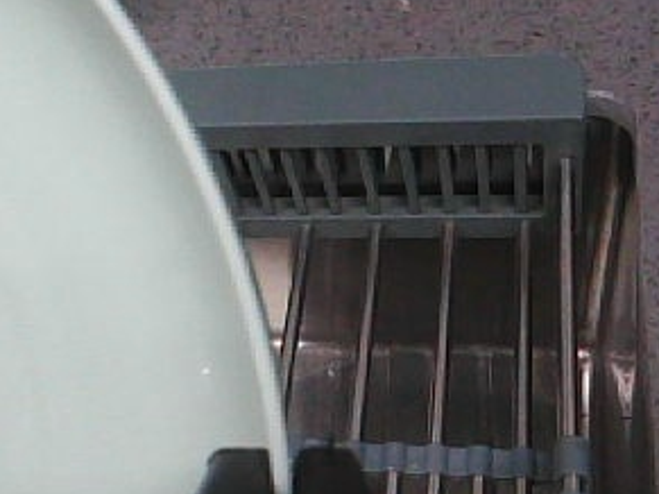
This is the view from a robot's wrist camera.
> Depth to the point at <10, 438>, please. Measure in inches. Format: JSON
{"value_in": 5.9}
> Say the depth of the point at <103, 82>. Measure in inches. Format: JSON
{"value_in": 5.6}
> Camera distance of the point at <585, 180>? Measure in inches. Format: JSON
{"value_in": 18.7}
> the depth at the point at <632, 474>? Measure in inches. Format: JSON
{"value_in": 15.1}
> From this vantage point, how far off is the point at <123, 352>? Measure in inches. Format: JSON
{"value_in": 5.7}
